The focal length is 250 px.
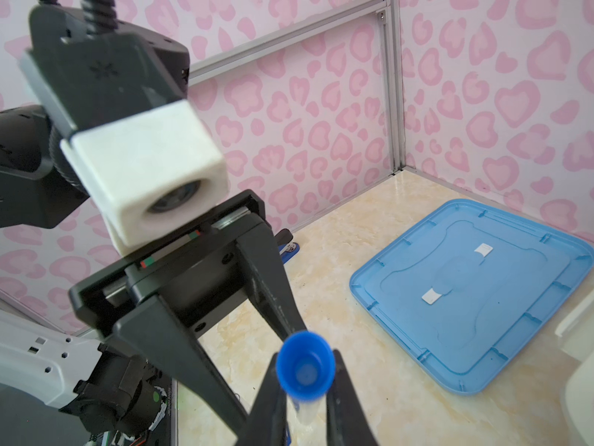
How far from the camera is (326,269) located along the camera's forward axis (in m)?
0.54

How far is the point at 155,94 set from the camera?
0.07 metres

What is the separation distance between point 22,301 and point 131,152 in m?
0.80

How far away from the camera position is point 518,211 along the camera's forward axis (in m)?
0.51

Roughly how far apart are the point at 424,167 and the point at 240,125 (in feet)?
1.71

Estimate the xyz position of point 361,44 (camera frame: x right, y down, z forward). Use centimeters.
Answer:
(15.8, -40.8, 60.6)

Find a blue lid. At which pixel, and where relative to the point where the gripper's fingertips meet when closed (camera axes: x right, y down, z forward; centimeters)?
(470, 293), offset (28.0, 5.6, 30.2)

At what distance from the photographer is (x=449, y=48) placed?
0.51 meters

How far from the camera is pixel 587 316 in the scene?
0.679 feet

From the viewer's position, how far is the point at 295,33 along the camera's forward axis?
0.53m

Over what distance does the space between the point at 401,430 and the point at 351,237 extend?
0.35 meters

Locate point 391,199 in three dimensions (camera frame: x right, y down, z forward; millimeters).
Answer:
(248, -58, 648)

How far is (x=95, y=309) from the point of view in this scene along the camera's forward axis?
0.384ft

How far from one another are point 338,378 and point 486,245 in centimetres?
50.3

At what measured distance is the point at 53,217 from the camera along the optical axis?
0.17 meters

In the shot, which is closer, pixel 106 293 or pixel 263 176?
pixel 106 293

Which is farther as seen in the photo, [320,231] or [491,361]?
[320,231]

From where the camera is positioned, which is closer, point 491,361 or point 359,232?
point 491,361
